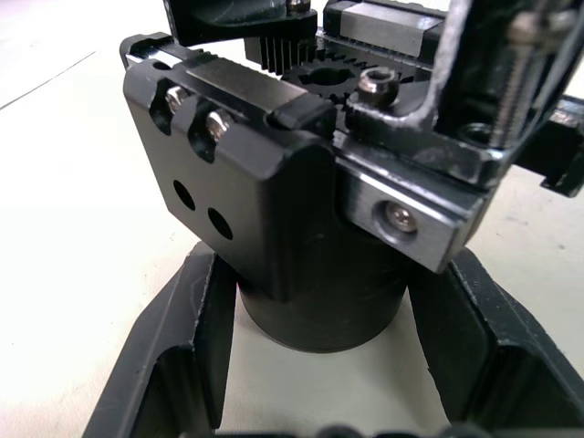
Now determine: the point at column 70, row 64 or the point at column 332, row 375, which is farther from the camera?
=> The point at column 70, row 64.
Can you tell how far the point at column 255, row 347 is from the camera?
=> Approximately 89 mm.
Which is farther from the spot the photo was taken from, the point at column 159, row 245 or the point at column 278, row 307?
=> The point at column 159, row 245.
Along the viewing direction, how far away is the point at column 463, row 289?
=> Approximately 63 mm.
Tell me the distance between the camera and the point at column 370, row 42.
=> Approximately 69 mm.
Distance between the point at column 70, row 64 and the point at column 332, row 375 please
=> Approximately 237 mm.
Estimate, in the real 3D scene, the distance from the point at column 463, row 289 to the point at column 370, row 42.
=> Approximately 49 mm.
